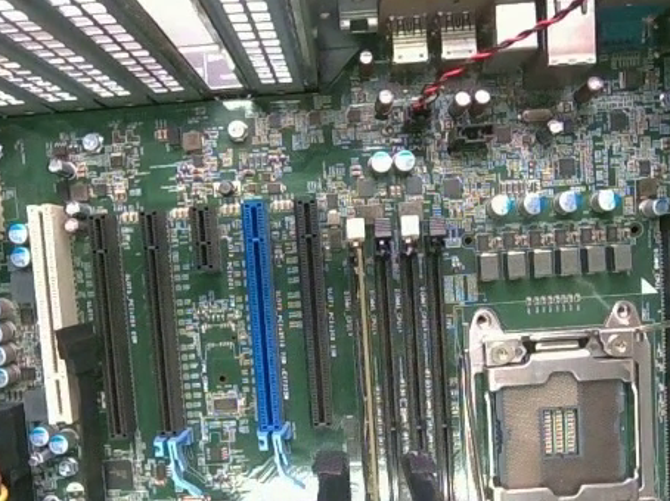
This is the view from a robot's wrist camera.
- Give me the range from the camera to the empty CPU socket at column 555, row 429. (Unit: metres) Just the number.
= 0.230
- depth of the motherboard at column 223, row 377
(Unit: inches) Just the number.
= 9.3
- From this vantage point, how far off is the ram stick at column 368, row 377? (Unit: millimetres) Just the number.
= 231
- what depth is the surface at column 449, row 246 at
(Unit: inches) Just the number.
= 9.2
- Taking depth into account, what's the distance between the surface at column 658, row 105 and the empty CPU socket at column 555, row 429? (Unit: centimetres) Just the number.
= 13.6
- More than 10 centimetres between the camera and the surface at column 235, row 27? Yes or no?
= yes
